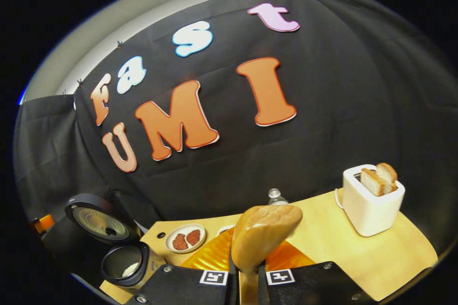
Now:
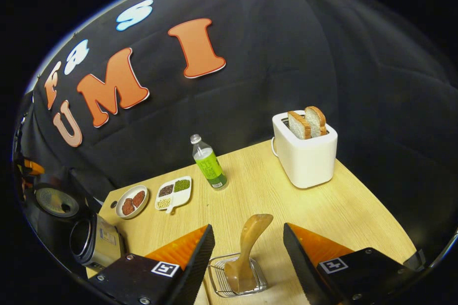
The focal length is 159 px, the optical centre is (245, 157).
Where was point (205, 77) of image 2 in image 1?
[276, 126]
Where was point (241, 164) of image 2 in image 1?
[308, 215]
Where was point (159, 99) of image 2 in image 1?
[228, 144]
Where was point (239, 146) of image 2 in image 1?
[303, 195]
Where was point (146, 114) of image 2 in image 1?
[212, 157]
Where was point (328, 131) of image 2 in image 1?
[397, 187]
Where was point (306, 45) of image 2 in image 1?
[364, 91]
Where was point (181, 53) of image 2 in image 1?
[252, 96]
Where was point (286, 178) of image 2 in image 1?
[352, 228]
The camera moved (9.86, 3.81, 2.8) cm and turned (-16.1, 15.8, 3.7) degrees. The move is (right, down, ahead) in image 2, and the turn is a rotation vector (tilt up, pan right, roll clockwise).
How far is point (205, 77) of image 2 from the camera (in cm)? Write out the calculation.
In image 1: (276, 126)
Lens distortion: too large to triangulate
Estimated depth ≈ 51.6 cm
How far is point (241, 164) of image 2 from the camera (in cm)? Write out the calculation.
In image 1: (308, 215)
Lens distortion: too large to triangulate
Estimated depth ≈ 59.1 cm
